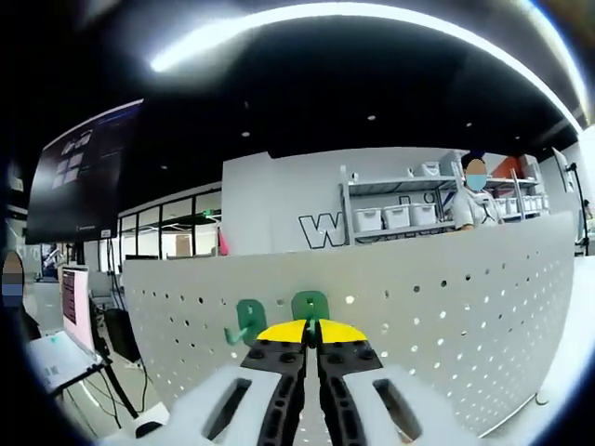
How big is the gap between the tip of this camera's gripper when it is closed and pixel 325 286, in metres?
0.016

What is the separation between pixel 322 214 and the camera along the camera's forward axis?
2.700m

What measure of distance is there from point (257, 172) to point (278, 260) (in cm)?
287.9

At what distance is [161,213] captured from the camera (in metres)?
3.520

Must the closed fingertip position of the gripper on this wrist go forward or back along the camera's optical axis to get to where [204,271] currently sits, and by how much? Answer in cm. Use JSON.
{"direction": "forward", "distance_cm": 2.4}

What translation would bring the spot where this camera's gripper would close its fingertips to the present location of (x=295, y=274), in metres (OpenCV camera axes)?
(-0.022, -0.022, 0.012)

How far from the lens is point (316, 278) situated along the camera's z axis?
0.137 meters

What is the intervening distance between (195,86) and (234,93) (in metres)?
0.478

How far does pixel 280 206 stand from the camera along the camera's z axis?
274.9cm

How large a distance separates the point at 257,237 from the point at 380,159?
7.024ft

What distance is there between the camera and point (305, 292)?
0.436 feet

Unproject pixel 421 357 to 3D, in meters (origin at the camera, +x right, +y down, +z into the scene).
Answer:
(0.093, 0.107, 0.118)

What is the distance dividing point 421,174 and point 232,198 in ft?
8.747

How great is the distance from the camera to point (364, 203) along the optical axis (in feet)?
8.741

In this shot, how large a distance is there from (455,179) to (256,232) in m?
2.845

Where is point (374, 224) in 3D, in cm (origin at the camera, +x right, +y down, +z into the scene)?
(69.9, -4.4, 204.7)

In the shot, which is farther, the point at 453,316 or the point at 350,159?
the point at 350,159

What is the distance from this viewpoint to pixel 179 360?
0.149 metres

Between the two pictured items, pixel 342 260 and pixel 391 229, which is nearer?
pixel 342 260

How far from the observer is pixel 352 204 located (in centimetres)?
265.6

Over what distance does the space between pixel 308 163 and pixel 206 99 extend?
171.3 cm

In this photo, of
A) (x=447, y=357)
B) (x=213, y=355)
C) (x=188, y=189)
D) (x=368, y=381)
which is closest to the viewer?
(x=368, y=381)

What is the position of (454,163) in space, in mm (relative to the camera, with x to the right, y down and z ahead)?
(1936, -865, 2005)

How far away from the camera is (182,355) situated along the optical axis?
0.149 metres

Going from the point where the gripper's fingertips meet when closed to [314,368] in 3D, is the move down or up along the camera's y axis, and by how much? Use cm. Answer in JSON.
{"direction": "down", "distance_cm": 5.9}

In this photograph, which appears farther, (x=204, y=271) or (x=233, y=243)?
(x=233, y=243)

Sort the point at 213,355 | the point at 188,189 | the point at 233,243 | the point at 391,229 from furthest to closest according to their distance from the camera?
1. the point at 188,189
2. the point at 233,243
3. the point at 391,229
4. the point at 213,355
